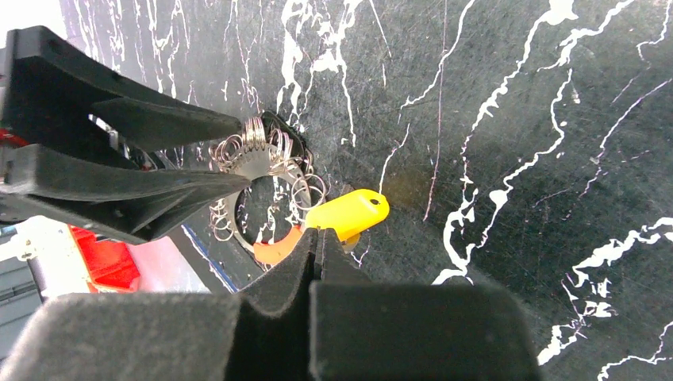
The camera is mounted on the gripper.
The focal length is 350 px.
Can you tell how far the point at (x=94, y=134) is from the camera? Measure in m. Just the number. 0.210
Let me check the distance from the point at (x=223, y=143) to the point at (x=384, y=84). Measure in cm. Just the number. 17.1
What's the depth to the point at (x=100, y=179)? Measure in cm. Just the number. 17.0
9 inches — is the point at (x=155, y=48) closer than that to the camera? no
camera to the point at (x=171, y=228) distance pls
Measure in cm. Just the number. 23.1
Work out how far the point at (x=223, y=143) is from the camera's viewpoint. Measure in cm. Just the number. 28.8
